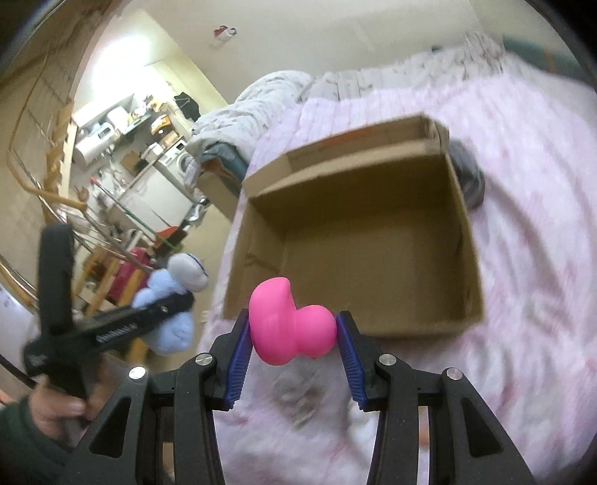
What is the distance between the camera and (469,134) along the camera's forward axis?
1.107 feet

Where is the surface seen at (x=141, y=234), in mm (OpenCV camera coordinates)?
(-1661, -266, 2056)

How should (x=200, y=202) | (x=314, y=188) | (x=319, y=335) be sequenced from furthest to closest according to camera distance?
(x=200, y=202) → (x=314, y=188) → (x=319, y=335)

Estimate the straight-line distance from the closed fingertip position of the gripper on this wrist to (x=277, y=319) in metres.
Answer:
0.025

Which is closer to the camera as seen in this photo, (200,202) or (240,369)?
(240,369)

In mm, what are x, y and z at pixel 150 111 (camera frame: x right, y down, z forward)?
(-1992, -2012, 2183)

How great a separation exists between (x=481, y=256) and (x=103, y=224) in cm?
302.5

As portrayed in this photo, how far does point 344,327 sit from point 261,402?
9.21 inches

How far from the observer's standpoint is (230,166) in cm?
58.7

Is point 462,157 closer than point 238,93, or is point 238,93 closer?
point 462,157

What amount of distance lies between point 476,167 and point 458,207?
133mm

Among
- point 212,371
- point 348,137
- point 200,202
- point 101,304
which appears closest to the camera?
point 212,371

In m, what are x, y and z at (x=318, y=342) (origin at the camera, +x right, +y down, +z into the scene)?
(0.011, 0.042, 0.110)

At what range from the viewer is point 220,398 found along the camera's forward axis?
0.204ft

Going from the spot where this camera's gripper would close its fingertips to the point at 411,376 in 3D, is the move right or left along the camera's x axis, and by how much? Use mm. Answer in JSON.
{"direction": "right", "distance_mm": 39}

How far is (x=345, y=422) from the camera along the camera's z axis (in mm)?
202

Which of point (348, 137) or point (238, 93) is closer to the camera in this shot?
point (348, 137)

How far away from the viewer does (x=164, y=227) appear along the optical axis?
91.58 inches

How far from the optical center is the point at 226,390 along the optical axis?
0.217 ft

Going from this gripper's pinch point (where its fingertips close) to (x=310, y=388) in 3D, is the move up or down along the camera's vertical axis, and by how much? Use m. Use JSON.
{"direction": "down", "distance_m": 0.118}

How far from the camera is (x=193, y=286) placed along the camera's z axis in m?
0.204

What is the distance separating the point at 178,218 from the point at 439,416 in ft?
9.546

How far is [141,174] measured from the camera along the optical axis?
208.7 centimetres

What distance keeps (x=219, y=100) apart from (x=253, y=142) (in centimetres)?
336.0

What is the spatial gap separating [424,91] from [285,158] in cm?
61.1

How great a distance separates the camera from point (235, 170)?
60.1 centimetres

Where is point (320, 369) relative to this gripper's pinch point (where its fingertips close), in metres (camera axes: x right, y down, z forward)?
(0.028, 0.099, 0.127)
